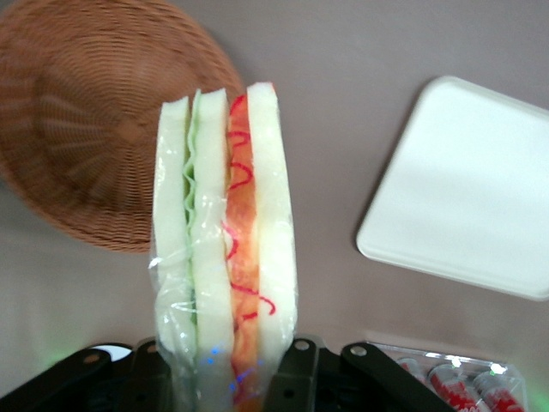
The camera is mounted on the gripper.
(1) Tell me how far into the scene pixel (202, 337) sits, measured from the camera.
Solution: I'd estimate 10.6 centimetres.
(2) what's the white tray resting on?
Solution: the grey tabletop
(3) Okay, pixel (259, 49) versus pixel (388, 281): which one's closer to the camera?
Solution: Pixel (259, 49) is nearer.
(4) Estimate depth: pixel (121, 57).
Solution: I'd estimate 36.5 centimetres.
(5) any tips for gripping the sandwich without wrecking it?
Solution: light grip, don't squash the bread
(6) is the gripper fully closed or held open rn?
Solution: It's held partly open, with the wrapped sandwich between its fingers.
(7) Which of pixel (290, 68) and the sandwich located at (225, 232) is at the greater distance from the camera?
Solution: Pixel (290, 68).
